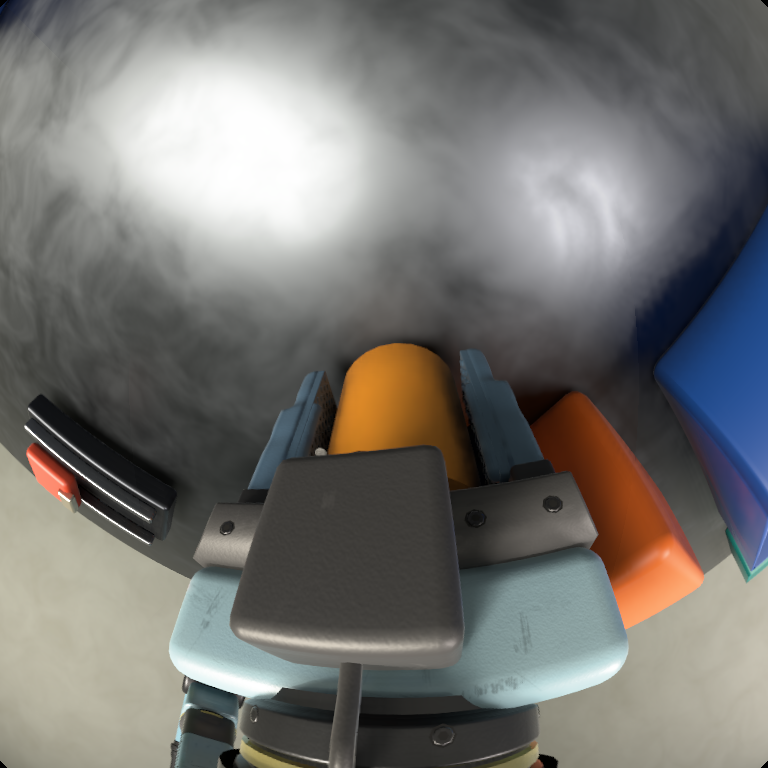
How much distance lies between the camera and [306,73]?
0.308 ft

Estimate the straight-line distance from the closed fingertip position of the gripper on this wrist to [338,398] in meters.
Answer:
0.045

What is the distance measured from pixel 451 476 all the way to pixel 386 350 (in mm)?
76

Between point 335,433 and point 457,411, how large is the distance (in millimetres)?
49

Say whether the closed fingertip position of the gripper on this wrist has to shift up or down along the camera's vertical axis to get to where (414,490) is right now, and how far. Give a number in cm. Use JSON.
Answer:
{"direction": "down", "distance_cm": 1.6}

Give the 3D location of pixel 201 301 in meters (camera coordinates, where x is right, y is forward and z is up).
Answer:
(-0.101, 0.156, 0.046)

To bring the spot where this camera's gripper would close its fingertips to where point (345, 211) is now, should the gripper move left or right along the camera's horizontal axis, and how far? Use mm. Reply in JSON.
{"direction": "left", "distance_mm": 23}

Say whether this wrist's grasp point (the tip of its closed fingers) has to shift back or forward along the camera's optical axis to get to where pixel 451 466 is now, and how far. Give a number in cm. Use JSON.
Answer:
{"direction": "back", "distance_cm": 6.3}

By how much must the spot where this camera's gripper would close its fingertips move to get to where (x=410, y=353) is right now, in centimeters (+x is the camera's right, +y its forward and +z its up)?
(0.6, -1.1, 1.4)

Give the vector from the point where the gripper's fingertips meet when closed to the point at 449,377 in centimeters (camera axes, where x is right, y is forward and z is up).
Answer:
(2.5, -0.8, 0.3)

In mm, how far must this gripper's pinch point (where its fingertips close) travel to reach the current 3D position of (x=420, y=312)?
38

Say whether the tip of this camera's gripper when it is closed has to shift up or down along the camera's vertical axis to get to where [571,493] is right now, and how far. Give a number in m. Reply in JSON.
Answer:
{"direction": "down", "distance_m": 0.025}

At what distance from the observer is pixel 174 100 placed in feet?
0.306

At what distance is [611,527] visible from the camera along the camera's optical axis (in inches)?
4.24

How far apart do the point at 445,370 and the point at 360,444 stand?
0.219 feet

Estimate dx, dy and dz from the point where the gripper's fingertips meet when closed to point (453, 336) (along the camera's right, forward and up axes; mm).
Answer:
(30, 7, 25)

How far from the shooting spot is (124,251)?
0.137 m

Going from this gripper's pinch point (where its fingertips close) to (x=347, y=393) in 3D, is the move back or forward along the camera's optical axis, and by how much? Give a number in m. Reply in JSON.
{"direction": "back", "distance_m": 0.019}

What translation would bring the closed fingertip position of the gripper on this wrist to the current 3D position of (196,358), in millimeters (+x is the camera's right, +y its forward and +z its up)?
(-121, 18, 16)

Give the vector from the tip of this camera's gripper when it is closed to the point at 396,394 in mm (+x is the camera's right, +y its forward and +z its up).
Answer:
(-1, -38, -4)
